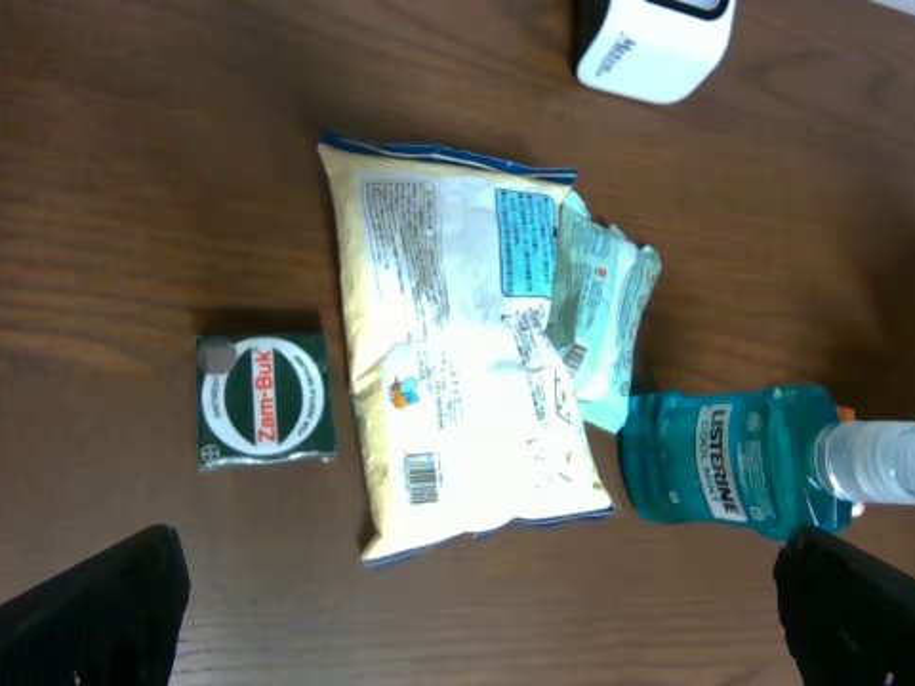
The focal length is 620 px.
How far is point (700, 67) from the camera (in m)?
0.401
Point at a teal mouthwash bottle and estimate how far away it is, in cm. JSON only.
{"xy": [752, 460], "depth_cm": 28.6}
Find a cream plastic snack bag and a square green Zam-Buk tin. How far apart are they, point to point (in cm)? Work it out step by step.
Cream plastic snack bag: pixel (464, 401), depth ≈ 30.7 cm
Square green Zam-Buk tin: pixel (262, 372), depth ≈ 29.2 cm
Difference in the image plane ≈ 9.6 cm
Depth difference = 30.7 - 29.2 = 1.5 cm
Straight-line distance = √(difference in the image plane² + depth difference²) = √(9.6² + 1.5²) = 9.7 cm
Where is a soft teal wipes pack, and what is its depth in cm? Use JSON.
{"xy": [609, 269], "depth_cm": 36.0}
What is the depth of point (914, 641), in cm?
6.8
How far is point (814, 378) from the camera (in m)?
0.448
